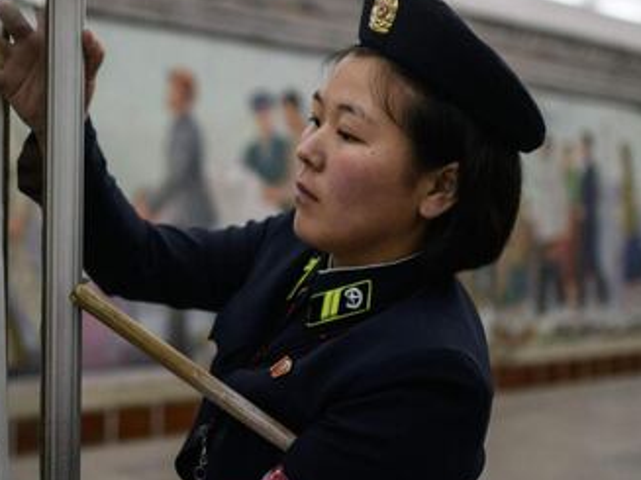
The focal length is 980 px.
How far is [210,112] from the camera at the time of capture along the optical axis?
639cm

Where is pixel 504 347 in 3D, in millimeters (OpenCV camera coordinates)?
(1536, 915, 8598)

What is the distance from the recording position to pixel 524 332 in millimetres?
8847

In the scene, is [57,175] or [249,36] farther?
[249,36]

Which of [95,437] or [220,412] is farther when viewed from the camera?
[95,437]

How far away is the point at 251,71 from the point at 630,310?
17.3 ft

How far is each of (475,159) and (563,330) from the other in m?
8.32

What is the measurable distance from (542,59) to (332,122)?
7.93m

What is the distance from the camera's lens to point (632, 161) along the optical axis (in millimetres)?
10191

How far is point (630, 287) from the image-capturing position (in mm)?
10174

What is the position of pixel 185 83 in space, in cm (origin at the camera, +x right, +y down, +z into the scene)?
(-87, -101, 622)

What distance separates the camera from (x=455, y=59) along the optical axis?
1.20 meters

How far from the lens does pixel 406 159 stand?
1223mm

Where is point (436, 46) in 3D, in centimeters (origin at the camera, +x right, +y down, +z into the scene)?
(14, -23, 120)

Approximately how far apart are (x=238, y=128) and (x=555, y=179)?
150 inches

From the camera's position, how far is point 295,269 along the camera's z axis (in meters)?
1.40

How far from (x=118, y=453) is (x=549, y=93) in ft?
17.6

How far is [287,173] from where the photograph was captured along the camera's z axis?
6.92m

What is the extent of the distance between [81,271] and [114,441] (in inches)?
192

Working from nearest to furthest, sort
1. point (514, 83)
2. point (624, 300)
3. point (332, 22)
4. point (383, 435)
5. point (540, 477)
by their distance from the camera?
point (383, 435), point (514, 83), point (540, 477), point (332, 22), point (624, 300)

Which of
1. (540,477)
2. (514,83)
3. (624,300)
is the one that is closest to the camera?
(514,83)

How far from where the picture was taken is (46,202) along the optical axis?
1.16 m

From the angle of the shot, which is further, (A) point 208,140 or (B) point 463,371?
(A) point 208,140
